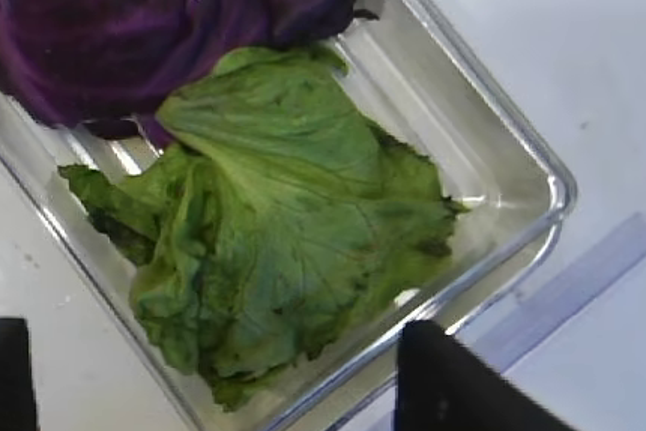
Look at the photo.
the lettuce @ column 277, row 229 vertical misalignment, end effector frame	0.028 m down
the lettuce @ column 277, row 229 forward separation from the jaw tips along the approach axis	0.112 m
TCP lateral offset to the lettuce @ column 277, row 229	0.020 m to the right
